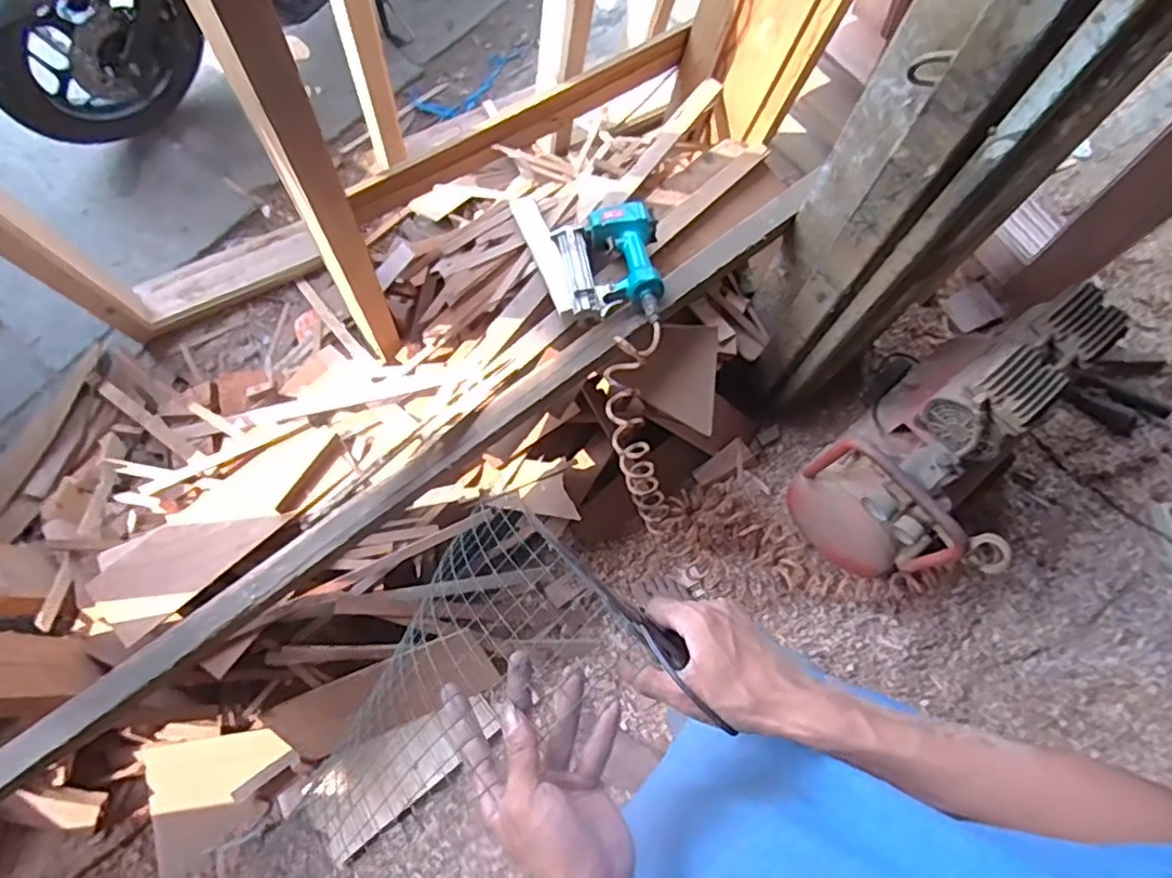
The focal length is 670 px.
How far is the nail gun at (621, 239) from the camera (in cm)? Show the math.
Endpoints: (604, 207), (604, 317)
Actual span ≈ 17.4 cm
Apparent span = 317 − 207 = 110 px
Distance = focal length × actual span ÷ apparent span = 670 × 17.4 ÷ 110 = 106.0 cm
